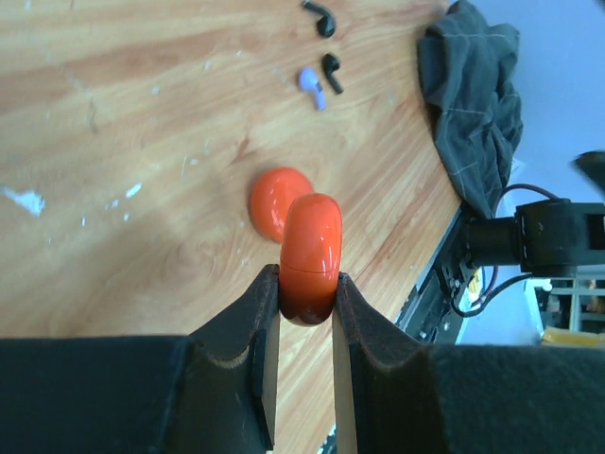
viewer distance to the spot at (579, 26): 555 millimetres
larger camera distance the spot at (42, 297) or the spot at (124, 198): the spot at (124, 198)
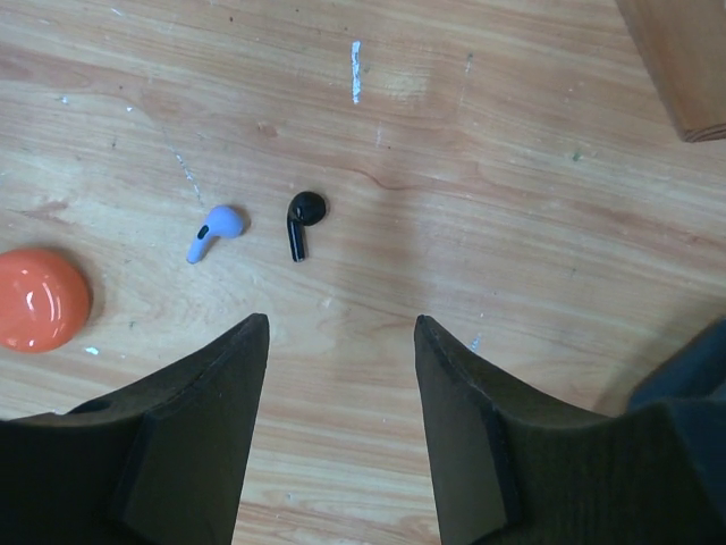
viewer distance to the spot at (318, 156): 203 millimetres
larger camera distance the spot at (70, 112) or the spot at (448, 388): the spot at (70, 112)
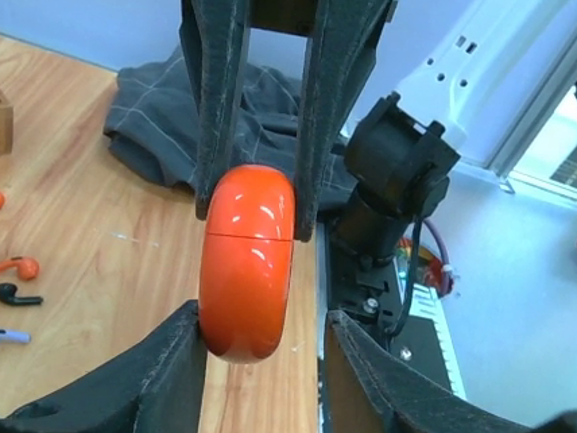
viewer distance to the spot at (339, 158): 592 millimetres
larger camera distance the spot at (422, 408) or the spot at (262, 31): the spot at (262, 31)
